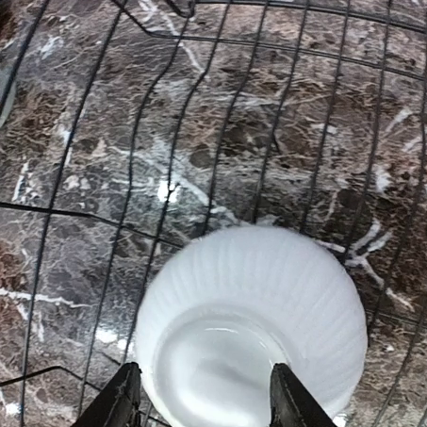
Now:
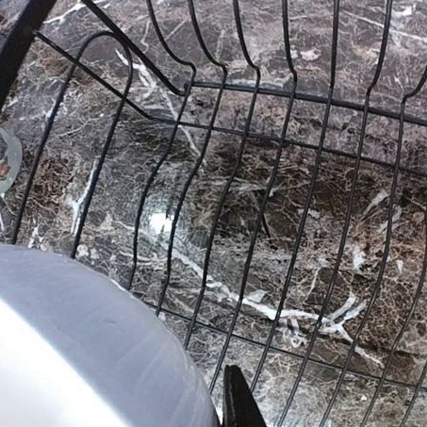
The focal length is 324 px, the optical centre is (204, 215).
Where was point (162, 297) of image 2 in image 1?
[158, 226]
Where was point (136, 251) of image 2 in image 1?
[130, 177]
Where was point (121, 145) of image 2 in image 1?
[117, 69]
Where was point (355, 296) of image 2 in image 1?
[380, 223]
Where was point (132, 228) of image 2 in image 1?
[127, 152]
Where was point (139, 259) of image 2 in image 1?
[133, 186]
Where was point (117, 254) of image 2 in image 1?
[109, 181]
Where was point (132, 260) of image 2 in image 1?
[126, 187]
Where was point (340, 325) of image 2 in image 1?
[364, 258]
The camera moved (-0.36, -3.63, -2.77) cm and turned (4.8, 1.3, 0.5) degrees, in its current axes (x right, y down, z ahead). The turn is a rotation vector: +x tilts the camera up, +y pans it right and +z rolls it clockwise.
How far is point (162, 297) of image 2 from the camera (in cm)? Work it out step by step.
In image 1: (158, 226)
Lens distortion: small
With the camera's turn undone = (158, 226) rotated by (-4.8, -1.3, -0.5) degrees = (150, 254)
Shift in y = 254 - 297 = -43 px
Pixels from centre = 254 - 215 = 39 px
Depth = (focal length * move down - pixels from centre * move ahead) / shift = (324 * (-3.63) - 39 * (-2.77)) / (-43) = (-1176.12 - (-108.03)) / (-43) = -1068.09 / (-43) = 24.8 cm
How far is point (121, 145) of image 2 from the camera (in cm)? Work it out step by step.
In image 1: (117, 69)
Lens distortion: too large to triangulate
Depth: about 27.4 cm
